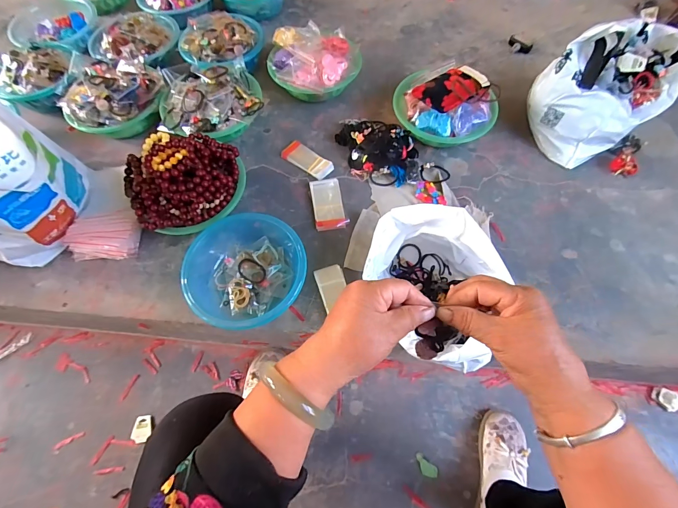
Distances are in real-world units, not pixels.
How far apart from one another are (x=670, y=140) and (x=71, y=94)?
1.429m

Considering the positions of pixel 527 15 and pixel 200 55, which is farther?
pixel 527 15

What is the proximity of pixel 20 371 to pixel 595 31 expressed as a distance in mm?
1496

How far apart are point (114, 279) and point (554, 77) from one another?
1.044 meters

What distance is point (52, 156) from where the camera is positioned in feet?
2.102

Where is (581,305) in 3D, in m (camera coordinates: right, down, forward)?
(0.478, 0.101, 0.658)

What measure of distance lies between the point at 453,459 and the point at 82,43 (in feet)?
4.898

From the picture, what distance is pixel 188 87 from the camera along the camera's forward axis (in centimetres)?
78.4

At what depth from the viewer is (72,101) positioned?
2.471ft

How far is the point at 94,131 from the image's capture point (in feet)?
2.640

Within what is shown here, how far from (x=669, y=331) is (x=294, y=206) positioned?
2.557ft

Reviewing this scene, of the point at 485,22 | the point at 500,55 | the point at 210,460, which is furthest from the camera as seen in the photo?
the point at 485,22

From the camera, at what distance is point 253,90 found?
0.826m

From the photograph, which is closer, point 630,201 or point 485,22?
point 630,201

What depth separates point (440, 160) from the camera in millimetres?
812

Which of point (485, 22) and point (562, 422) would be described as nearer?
point (562, 422)

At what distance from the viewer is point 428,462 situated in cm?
69.8

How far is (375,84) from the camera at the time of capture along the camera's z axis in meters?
0.920

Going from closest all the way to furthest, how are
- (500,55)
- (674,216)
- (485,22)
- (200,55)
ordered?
1. (674,216)
2. (200,55)
3. (500,55)
4. (485,22)

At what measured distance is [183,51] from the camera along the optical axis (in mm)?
874

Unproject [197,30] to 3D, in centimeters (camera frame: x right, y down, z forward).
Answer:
(-38.0, -60.2, 89.8)

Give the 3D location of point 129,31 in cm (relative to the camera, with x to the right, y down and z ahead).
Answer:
(-56.8, -60.6, 90.5)

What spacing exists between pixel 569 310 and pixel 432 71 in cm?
63.7
